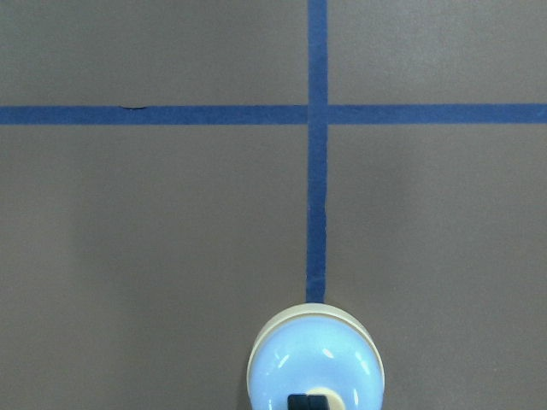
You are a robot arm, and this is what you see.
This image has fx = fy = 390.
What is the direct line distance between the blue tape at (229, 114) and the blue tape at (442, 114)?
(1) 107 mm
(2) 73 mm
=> (1)
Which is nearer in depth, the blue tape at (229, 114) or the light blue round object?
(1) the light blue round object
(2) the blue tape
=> (1)
